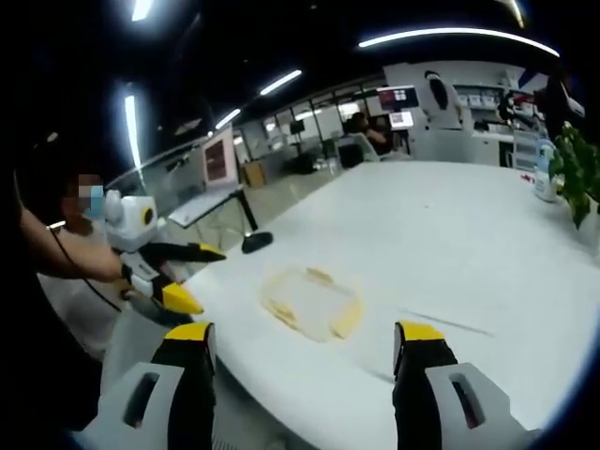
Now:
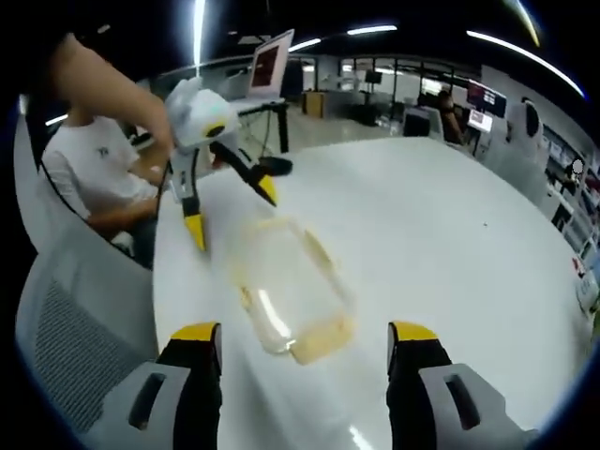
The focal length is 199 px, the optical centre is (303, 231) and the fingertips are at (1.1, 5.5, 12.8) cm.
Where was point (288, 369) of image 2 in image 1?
[337, 345]
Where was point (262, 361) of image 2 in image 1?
[320, 349]
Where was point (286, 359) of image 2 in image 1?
[333, 340]
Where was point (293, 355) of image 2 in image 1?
[337, 335]
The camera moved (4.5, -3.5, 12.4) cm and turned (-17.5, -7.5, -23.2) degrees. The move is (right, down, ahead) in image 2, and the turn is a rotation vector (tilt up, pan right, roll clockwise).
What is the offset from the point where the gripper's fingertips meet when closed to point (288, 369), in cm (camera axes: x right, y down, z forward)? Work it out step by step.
Same point in image 1: (337, 345)
Lens distortion: too large to triangulate
Depth ≈ 15.3 cm
Right of the camera ≈ -1.4 cm
Down from the camera ≈ 13.0 cm
From the fingertips = (right, down, depth) − fingertips = (-1.4, 13.0, 15.3) − (1.1, 5.5, 12.8) = (-2.5, 7.5, 2.5) cm
Between the fingers? no
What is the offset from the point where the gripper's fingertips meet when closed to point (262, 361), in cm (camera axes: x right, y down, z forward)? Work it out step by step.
Same point in image 1: (320, 349)
Lens distortion: large, but it mostly cancels out here
Corrected for the turn = (320, 349) rotated by (17.5, 7.5, 23.2) degrees = (311, 282)
Disparity in y = 282 − 361 = -79 px
Pixels from centre = 282 − 231 = 51 px
Depth = (focal length × move down − pixels from centre × move ahead) ÷ disparity = (199 × (-3.5) − 51 × 12.4) ÷ (-79) = (-696.5 − 632.4) ÷ (-79) = -1328.9 ÷ (-79) = 16.8 cm
Right of the camera ≈ -4.1 cm
Down from the camera ≈ 13.3 cm
From the fingertips = (right, down, depth) − fingertips = (-4.1, 13.3, 16.8) − (1.1, 5.5, 12.8) = (-5.2, 7.8, 4.0) cm
Between the fingers? no
